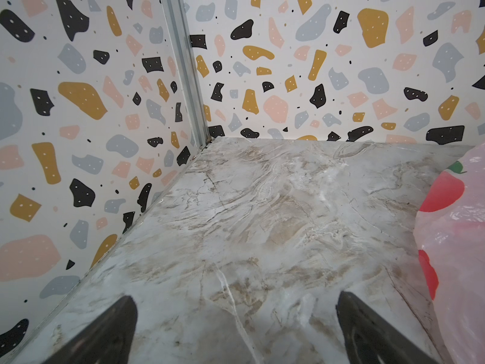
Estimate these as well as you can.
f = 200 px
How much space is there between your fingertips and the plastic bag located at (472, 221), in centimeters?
About 20.8 centimeters.
